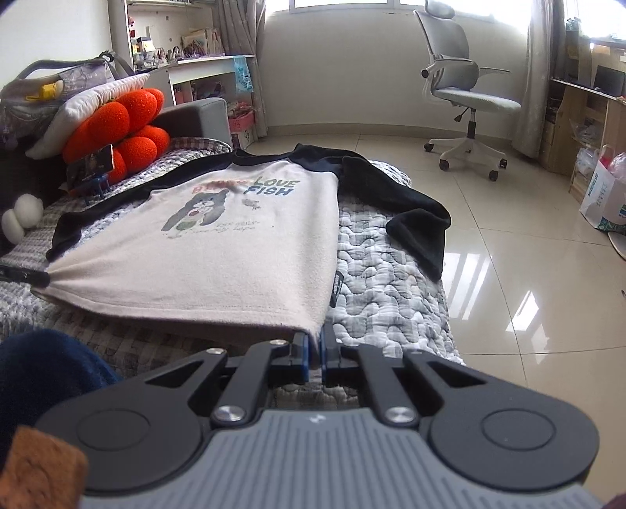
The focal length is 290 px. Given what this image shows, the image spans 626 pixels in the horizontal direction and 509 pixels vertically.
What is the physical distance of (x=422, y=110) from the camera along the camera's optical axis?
1926 mm

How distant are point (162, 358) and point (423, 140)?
2.227 m

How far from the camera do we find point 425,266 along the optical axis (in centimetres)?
30.6

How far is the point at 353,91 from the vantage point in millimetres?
1961

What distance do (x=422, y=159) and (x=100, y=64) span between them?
174.3 centimetres

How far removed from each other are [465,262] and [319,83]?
1.812 metres

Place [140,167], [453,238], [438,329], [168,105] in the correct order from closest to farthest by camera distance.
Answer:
[438,329] → [140,167] → [453,238] → [168,105]

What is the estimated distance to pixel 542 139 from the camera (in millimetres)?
1540

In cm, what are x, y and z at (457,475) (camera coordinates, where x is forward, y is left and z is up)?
(3.6, -2.5, -3.8)

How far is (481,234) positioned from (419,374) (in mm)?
1137

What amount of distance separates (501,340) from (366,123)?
77.01 inches

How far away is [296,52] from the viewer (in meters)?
1.830

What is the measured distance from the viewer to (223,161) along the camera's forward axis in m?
0.561

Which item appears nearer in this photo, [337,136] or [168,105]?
[168,105]

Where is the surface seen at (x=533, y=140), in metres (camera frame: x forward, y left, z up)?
(1.560, -1.617, 0.878)

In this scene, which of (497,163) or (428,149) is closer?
(497,163)

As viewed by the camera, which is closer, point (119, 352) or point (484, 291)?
point (119, 352)

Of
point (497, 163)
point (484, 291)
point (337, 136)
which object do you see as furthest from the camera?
point (337, 136)

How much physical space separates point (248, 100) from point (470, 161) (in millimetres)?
1684

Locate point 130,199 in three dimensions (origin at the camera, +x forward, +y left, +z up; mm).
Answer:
(479, 360, 117)

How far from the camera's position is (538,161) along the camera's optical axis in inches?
65.03

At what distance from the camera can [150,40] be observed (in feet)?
3.649

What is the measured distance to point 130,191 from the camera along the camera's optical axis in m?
0.482
